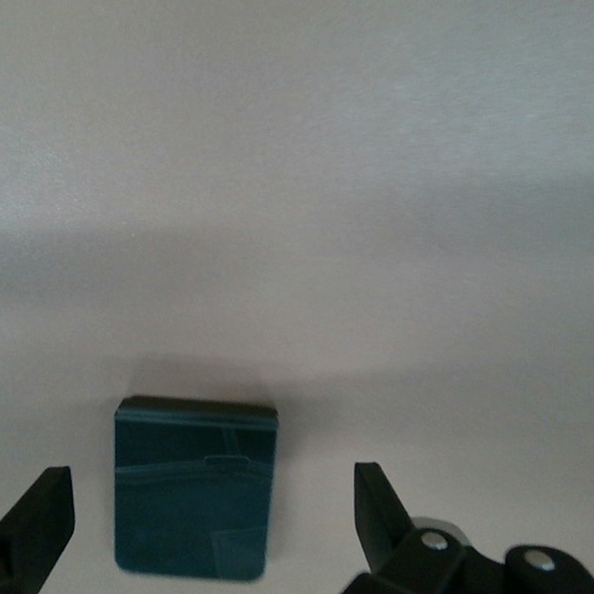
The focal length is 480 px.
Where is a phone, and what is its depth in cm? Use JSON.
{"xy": [196, 489], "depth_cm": 21.0}
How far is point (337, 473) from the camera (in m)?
0.226
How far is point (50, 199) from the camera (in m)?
0.202
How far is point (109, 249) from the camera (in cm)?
20.6
